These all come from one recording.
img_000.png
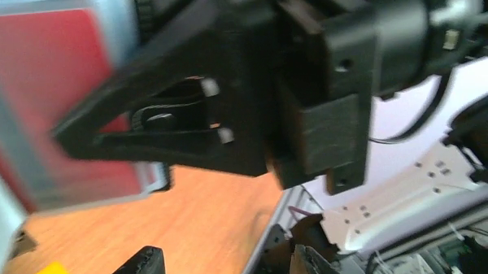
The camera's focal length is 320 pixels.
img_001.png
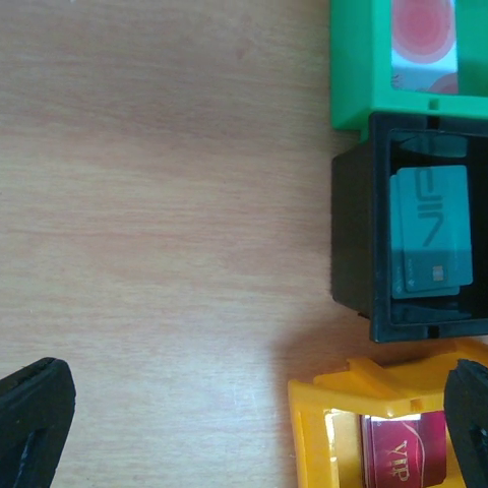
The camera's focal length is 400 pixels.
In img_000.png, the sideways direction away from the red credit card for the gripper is right.
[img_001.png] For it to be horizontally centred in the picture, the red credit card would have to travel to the left.
